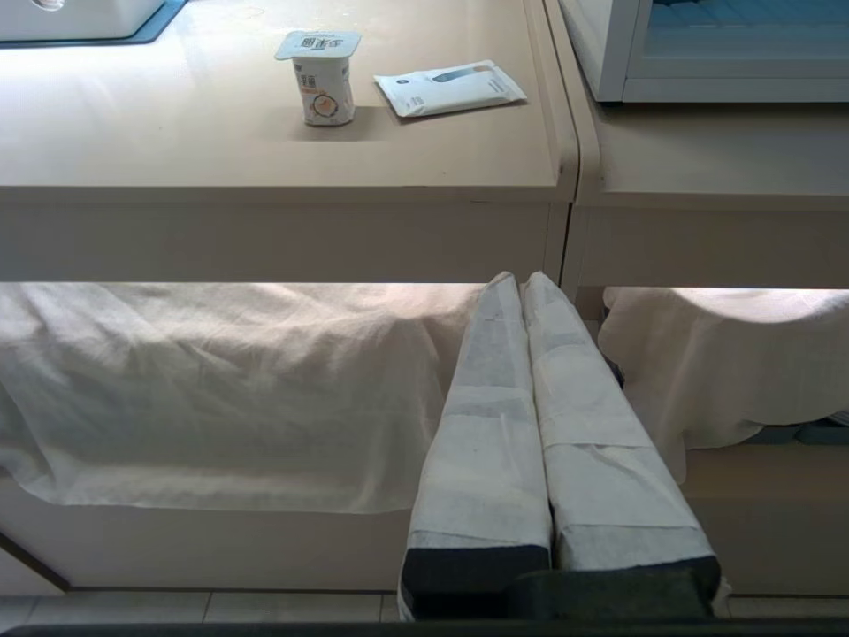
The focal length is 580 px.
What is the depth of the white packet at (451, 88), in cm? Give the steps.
Actual span: about 12.2 cm
Edges: (388, 98), (513, 79)
Span in the image = sqrt((513 - 388)^2 + (98 - 79)^2) = 126 px
Distance from the camera = focal length * actual span / span in the image = 580 * 12.2 / 126 = 56.2 cm
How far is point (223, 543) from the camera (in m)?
0.90
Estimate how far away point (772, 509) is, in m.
0.82
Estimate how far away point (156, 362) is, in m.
0.76
